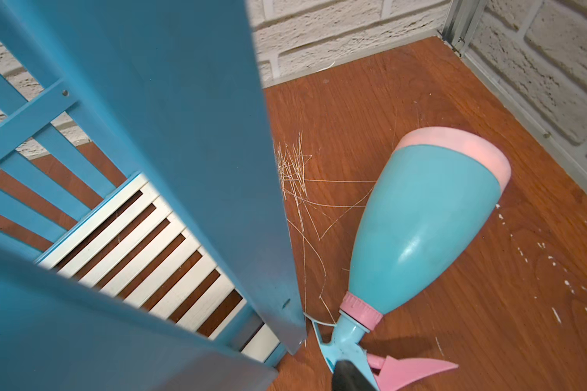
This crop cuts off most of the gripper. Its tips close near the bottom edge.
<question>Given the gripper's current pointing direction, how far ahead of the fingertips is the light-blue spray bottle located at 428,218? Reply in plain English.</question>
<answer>Roughly 10.8 cm ahead of the tips.</answer>
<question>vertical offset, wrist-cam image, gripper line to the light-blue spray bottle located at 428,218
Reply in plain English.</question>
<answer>Shift 1.1 cm up to line up.</answer>
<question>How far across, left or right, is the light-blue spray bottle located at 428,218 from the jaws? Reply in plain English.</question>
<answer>From here, 12.2 cm to the right.</answer>
